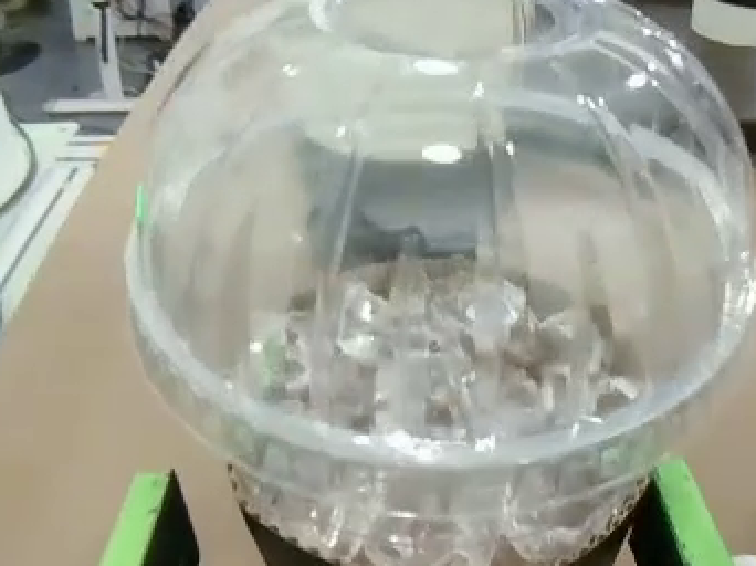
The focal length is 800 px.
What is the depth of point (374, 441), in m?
0.078
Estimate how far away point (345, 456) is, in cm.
7.9
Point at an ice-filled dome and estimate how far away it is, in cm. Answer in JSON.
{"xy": [441, 261], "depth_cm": 7.6}
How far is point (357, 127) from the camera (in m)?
0.075
